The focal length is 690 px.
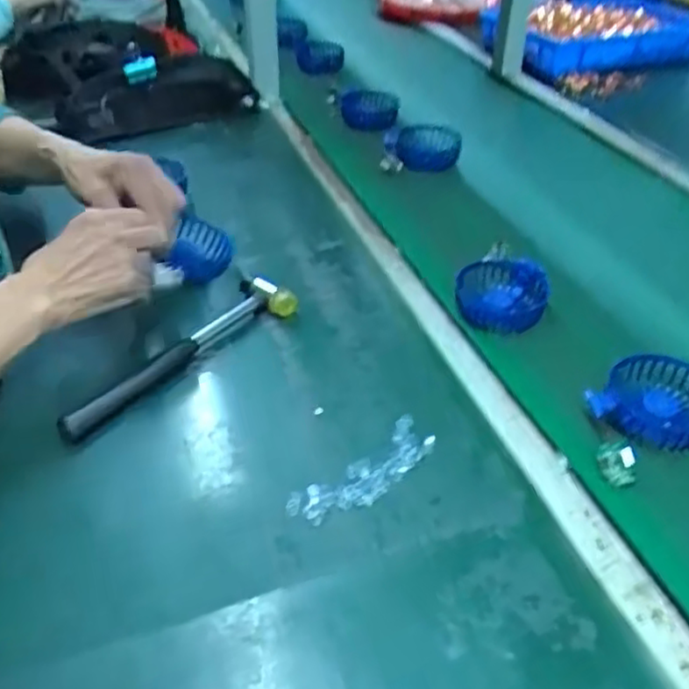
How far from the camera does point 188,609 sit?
1.462 ft

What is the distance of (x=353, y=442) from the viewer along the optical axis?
53.4 cm

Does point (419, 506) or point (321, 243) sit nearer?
point (419, 506)

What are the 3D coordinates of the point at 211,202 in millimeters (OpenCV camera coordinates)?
(-174, -186, 904)

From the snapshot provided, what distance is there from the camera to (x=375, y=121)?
102.4 centimetres

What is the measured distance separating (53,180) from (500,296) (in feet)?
1.582

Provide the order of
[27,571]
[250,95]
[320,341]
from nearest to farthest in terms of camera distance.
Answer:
[27,571]
[320,341]
[250,95]

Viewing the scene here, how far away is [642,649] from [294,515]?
235 millimetres

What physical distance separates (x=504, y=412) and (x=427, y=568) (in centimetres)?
16.7

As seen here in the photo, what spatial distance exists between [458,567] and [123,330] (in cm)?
33.2

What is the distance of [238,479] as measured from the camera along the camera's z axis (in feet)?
1.691

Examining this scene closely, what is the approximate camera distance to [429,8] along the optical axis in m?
1.375

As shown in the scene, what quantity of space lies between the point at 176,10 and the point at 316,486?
102.3 cm

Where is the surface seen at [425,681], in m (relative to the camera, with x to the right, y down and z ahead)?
(0.047, 0.197, 0.404)

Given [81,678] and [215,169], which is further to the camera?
[215,169]

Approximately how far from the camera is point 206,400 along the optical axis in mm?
576

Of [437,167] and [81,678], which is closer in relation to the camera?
[81,678]

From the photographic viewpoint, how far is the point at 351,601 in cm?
44.1

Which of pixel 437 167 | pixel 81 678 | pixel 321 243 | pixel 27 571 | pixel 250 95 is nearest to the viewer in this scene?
pixel 81 678

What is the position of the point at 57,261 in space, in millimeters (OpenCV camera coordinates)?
(-227, -66, 547)

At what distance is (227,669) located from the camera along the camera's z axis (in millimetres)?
410

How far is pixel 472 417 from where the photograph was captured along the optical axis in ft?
1.847

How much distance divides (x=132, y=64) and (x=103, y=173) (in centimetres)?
39.7
